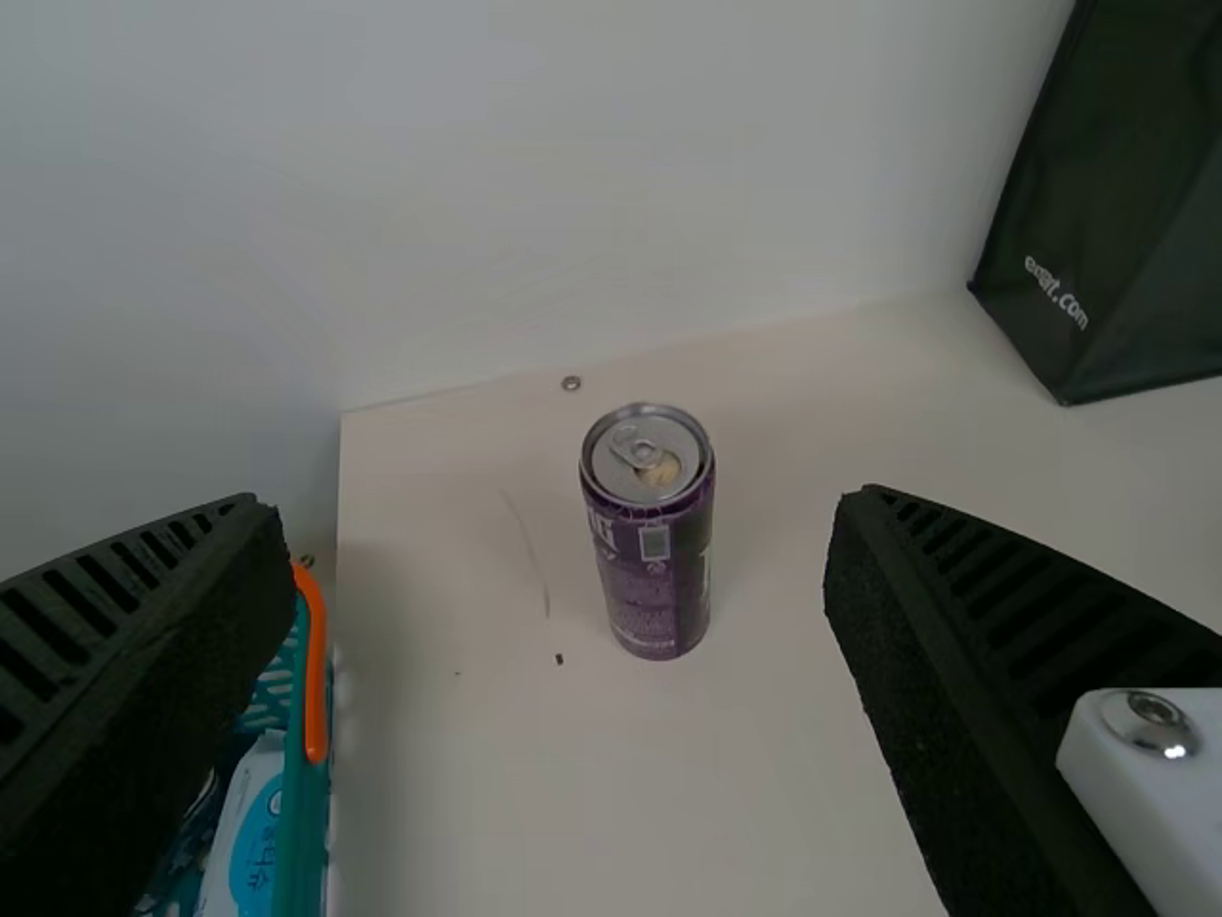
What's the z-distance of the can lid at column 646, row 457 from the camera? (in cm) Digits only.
31
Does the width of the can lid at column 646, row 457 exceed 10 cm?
No.
